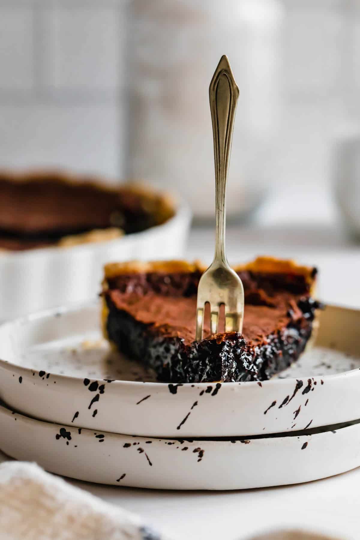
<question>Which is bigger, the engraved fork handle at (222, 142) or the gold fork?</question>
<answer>The gold fork is the larger one.</answer>
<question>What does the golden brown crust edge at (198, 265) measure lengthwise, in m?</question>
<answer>Around 0.116m long.</answer>
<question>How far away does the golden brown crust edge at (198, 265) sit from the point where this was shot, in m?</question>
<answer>Its depth is about 0.618m.</answer>
